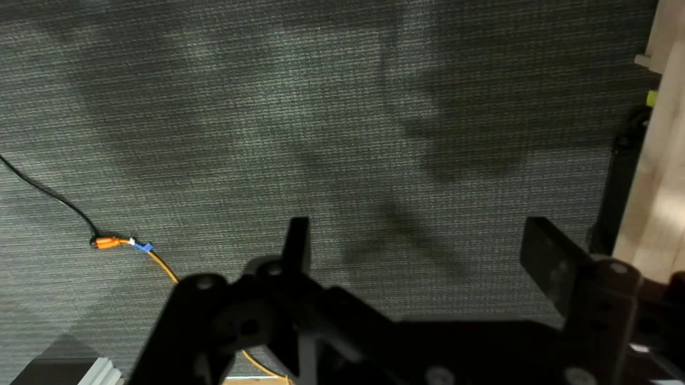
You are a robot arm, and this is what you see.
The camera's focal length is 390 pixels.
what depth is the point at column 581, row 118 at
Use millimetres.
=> 853 millimetres
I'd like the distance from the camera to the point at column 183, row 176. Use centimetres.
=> 100.5 centimetres
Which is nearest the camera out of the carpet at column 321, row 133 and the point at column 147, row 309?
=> The carpet at column 321, row 133
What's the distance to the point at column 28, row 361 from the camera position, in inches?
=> 55.4 inches
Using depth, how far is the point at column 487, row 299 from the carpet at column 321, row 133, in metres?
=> 0.655 metres
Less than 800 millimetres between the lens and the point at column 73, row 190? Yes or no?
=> No
